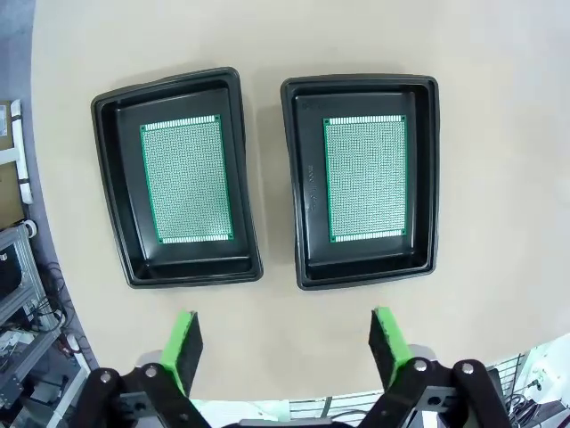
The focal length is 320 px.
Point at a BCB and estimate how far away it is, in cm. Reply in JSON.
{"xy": [185, 181], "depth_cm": 29.5}
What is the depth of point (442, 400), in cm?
8.4
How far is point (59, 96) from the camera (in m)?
0.27
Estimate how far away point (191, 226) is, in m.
0.31
